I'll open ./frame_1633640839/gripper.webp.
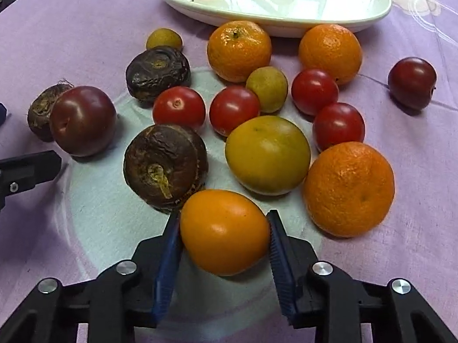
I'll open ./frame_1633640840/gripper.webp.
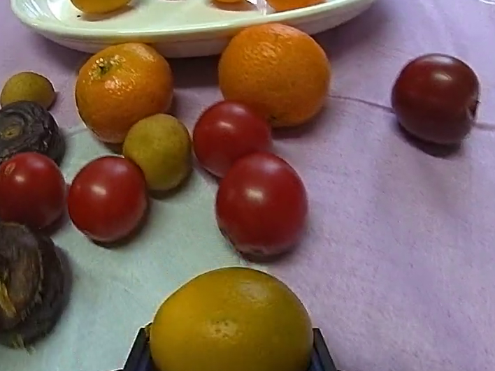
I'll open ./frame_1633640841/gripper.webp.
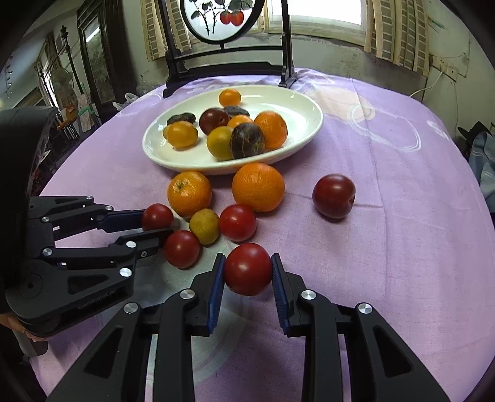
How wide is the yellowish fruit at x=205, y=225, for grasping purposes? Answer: ~2.4 centimeters
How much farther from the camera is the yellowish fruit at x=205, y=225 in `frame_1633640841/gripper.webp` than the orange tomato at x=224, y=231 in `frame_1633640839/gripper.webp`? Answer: 5.2 centimeters
